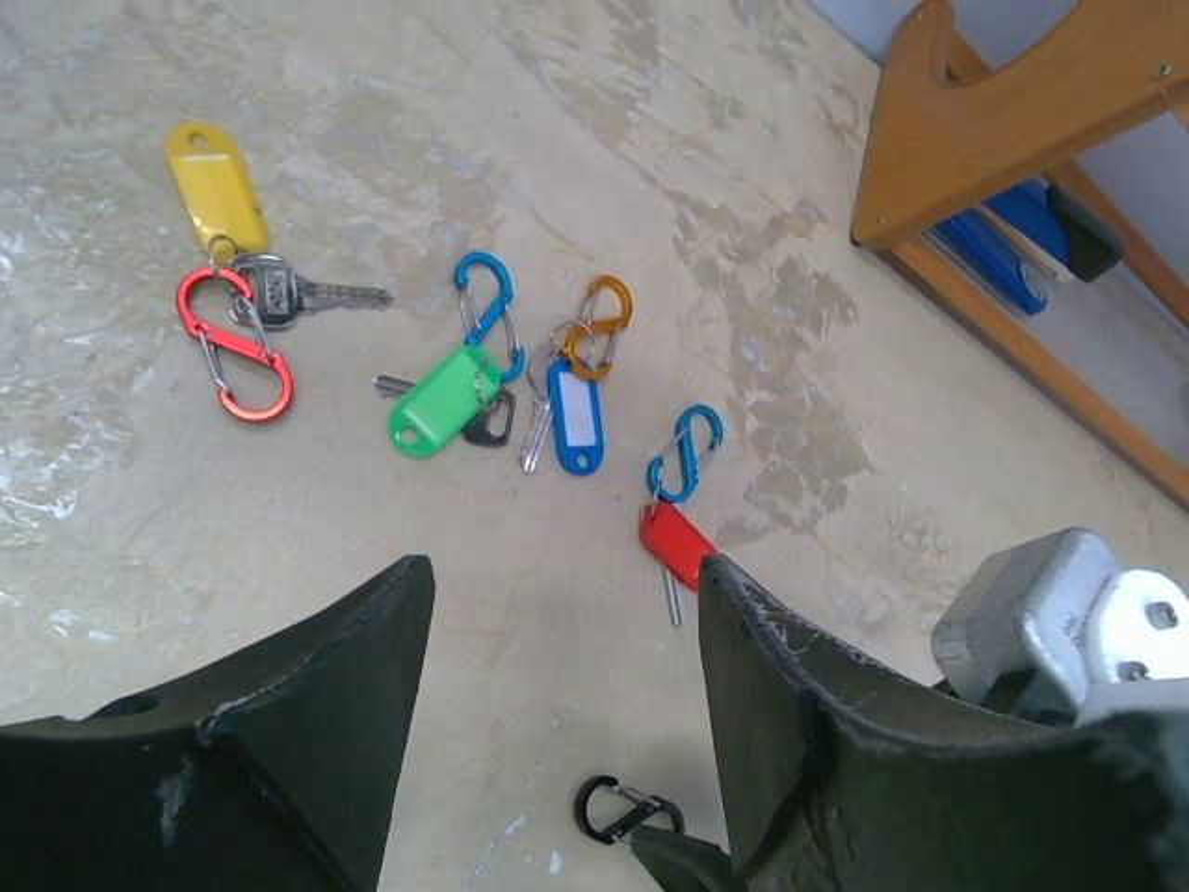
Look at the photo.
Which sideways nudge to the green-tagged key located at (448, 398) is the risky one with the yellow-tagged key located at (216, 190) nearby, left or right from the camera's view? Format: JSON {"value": "left"}
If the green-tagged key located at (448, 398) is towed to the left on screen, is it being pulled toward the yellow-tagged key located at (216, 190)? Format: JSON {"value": "yes"}
